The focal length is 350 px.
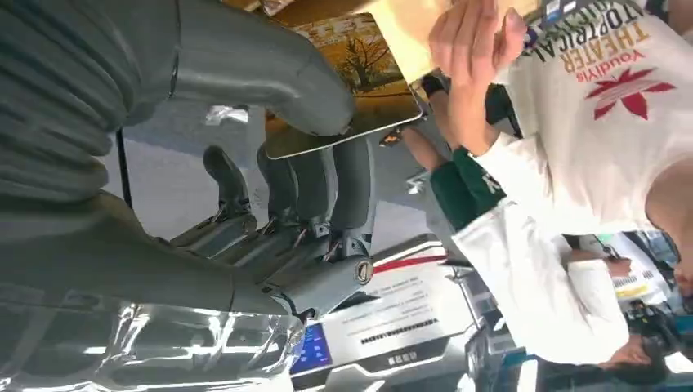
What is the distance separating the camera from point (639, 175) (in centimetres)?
59.5

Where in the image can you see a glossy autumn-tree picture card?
(360,82)

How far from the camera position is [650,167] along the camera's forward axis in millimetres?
584

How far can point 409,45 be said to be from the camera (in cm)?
48.7

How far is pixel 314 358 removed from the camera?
540.8 centimetres

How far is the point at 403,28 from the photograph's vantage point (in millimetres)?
453
